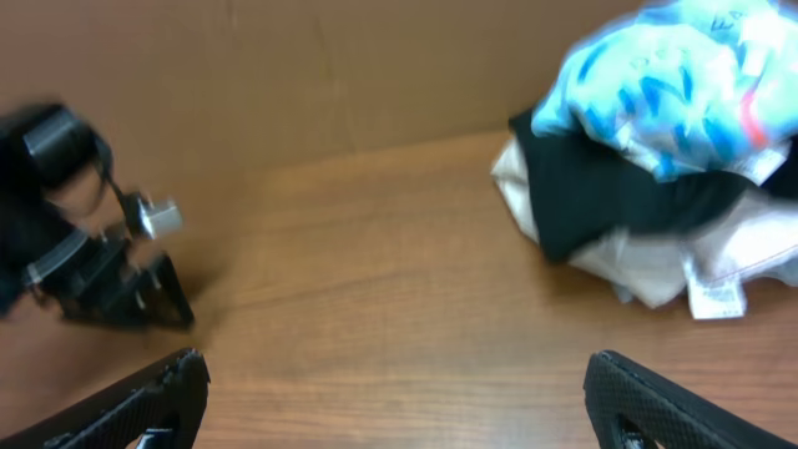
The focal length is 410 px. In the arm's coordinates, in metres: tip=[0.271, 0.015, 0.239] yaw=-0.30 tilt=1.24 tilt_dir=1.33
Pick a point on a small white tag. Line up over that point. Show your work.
Small white tag: pixel (718, 301)
Spot straight below the gripper: below the image
Offset right in the image ≈ 0.226 m
Offset up in the image ≈ 0.149 m
Image right, in the arm's axes = (cos(yaw), sin(yaw)) = (cos(-0.30), sin(-0.30)) = (0.955, -0.296)
Image up, in the arm's axes = (-sin(yaw), cos(yaw)) = (0.296, 0.955)
Move = offset right × image right + offset up × image up = 0.226 × (0.955, -0.296) + 0.149 × (0.296, 0.955) = (0.260, 0.075) m
Target = tip + move = (0.271, 0.015) + (0.260, 0.075) = (0.531, 0.090) m
Distance to move = √(0.260² + 0.075²) = 0.271 m
Lined up before the move (within 0.02 m)? 0.271 ≥ 0.02, so no
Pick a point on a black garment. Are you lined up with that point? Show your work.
Black garment: pixel (596, 195)
Spot straight below the gripper: below the image
Offset right in the image ≈ 0.137 m
Offset up in the image ≈ 0.209 m
Image right, in the arm's axes = (cos(yaw), sin(yaw)) = (cos(-0.30), sin(-0.30)) = (0.955, -0.296)
Image up, in the arm's axes = (-sin(yaw), cos(yaw)) = (0.296, 0.955)
Move = offset right × image right + offset up × image up = 0.137 × (0.955, -0.296) + 0.209 × (0.296, 0.955) = (0.193, 0.159) m
Target = tip + move = (0.271, 0.015) + (0.193, 0.159) = (0.464, 0.174) m
Distance to move = √(0.193² + 0.159²) = 0.250 m
Lined up (within 0.02 m)? 0.250 ≥ 0.02, so no
